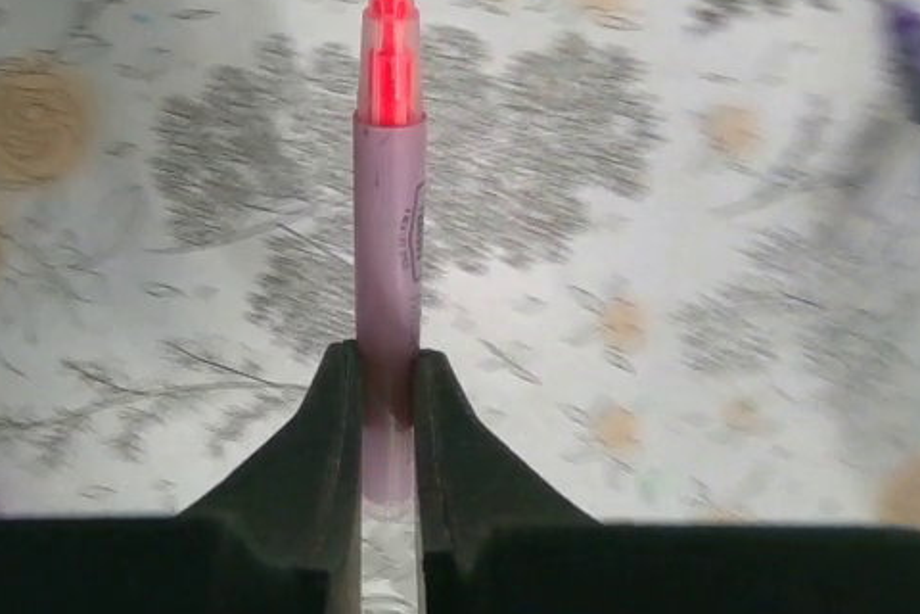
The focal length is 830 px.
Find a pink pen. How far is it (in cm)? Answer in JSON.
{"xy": [390, 118], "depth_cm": 11.8}
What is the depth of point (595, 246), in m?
0.23
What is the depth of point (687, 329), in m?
0.24
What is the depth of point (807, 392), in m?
0.26
